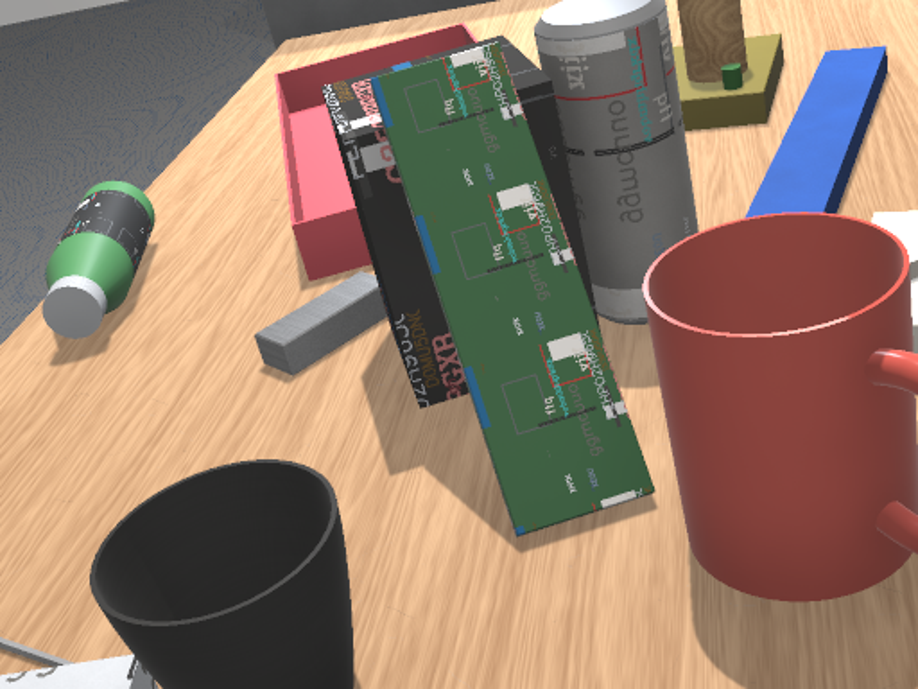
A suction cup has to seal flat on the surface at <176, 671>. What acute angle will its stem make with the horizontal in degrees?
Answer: 10
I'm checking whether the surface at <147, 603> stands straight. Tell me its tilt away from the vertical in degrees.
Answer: 10
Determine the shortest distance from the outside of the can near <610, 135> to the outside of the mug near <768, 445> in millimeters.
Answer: 109
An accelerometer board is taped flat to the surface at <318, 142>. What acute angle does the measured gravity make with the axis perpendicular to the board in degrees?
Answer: 0
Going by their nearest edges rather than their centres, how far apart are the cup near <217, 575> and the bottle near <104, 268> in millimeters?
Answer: 269
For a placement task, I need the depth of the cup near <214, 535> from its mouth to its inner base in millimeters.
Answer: 63
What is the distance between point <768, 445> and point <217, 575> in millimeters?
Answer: 177
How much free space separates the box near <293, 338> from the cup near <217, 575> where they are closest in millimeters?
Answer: 172
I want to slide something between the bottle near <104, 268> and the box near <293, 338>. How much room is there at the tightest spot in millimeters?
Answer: 105
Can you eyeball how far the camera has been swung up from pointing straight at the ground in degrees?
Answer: 61
